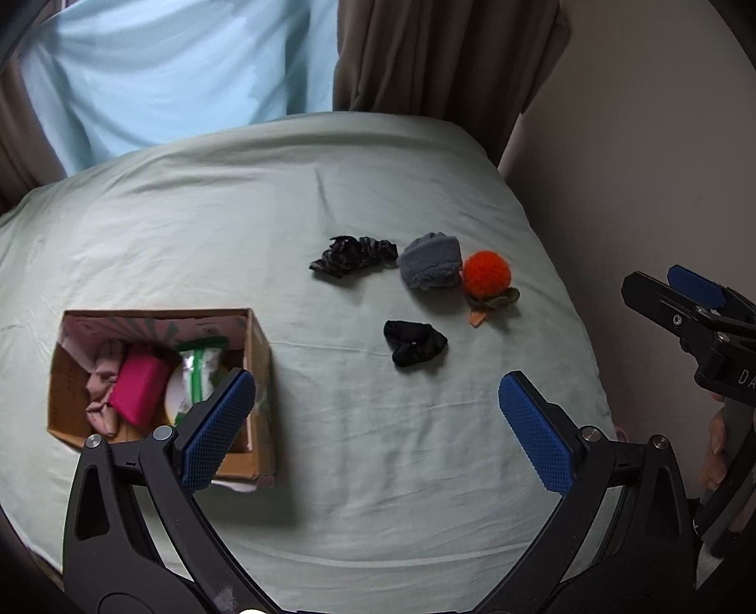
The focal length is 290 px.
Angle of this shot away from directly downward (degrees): 28
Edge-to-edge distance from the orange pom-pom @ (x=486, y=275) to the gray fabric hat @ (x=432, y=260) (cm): 0.9
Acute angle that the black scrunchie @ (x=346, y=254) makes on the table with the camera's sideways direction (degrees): 23
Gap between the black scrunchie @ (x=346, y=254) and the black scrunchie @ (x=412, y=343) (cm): 8.8
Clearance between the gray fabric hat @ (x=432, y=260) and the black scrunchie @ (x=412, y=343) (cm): 4.7
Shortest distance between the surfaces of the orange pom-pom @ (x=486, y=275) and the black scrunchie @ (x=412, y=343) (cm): 7.4
